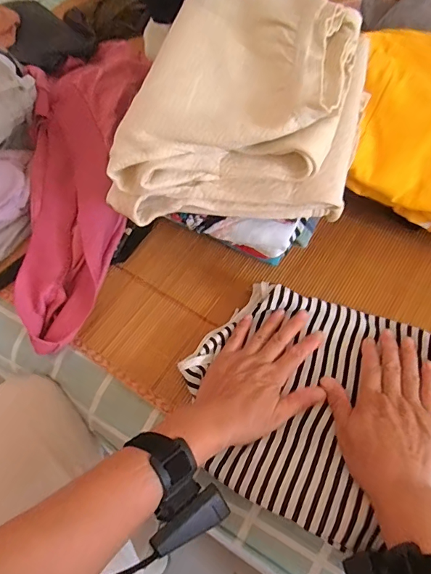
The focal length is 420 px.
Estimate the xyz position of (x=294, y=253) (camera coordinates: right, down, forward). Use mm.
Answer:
(102, -44, 539)

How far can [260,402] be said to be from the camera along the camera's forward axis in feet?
1.34

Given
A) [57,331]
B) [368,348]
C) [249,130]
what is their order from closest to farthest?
[249,130], [368,348], [57,331]

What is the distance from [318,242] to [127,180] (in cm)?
25.8

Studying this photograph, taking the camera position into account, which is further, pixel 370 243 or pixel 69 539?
pixel 370 243

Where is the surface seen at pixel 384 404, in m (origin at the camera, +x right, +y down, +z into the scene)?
(0.156, 0.109, 0.388)

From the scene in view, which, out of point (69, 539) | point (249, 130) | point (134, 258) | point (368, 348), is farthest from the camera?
point (134, 258)

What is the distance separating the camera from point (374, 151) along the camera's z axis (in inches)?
18.30

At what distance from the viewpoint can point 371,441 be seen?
37.3 cm

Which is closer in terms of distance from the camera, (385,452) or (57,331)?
(385,452)

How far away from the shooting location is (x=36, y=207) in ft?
1.96

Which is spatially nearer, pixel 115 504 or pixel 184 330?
pixel 115 504

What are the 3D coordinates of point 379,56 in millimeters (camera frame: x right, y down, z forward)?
(194, -271, 484)

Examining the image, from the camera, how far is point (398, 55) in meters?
0.49

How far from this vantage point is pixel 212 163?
429 mm

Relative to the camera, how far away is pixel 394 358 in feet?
1.40

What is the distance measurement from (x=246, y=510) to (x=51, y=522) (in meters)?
0.19

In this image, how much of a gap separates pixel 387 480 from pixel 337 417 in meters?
0.07

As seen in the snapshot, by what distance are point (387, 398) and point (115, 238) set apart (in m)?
0.38

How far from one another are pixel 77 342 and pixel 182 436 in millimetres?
204

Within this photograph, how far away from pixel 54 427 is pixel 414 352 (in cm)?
41.0

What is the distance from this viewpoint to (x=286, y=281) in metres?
0.53

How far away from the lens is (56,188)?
0.60 m
